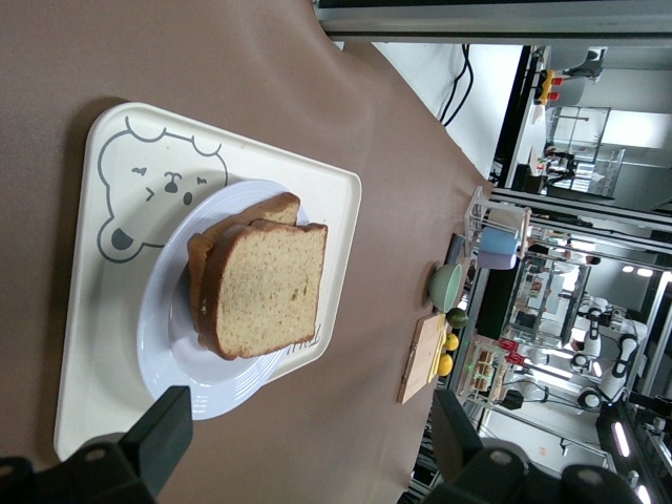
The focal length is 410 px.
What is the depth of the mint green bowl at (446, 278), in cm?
109.3
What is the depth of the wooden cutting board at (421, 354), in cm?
116.2
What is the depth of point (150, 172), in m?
0.29
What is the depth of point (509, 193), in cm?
136.3
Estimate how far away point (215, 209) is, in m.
0.31
